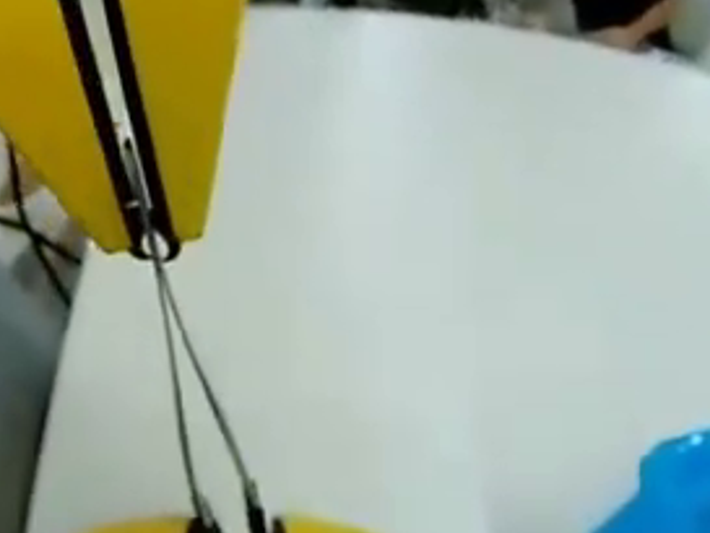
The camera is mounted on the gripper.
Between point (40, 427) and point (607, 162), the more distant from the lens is point (607, 162).
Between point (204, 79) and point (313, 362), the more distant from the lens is point (313, 362).
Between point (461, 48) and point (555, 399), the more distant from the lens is point (461, 48).
